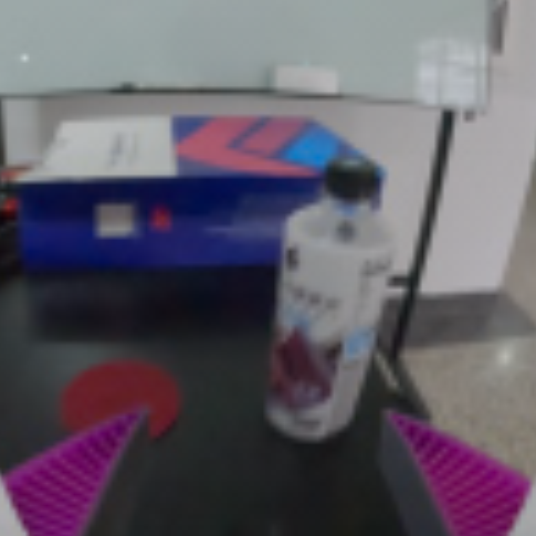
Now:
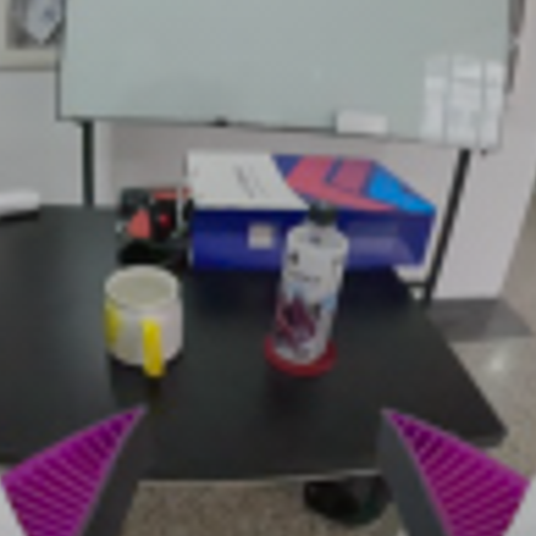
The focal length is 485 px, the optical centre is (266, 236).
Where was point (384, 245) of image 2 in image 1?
hidden
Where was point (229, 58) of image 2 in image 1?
[138, 12]
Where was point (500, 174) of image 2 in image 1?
[493, 149]
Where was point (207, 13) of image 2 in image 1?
out of view
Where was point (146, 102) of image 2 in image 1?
[44, 73]
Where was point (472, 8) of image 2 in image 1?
out of view
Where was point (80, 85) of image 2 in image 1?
out of view
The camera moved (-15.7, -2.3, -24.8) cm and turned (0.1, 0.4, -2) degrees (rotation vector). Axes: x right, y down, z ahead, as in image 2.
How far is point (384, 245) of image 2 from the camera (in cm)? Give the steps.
Same point in image 1: hidden, so can't triangulate
Depth by eye ~ 80.8 cm
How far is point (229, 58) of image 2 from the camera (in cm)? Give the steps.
Same point in image 1: (138, 12)
Lens distortion: too large to triangulate
Depth by eye ~ 112.1 cm
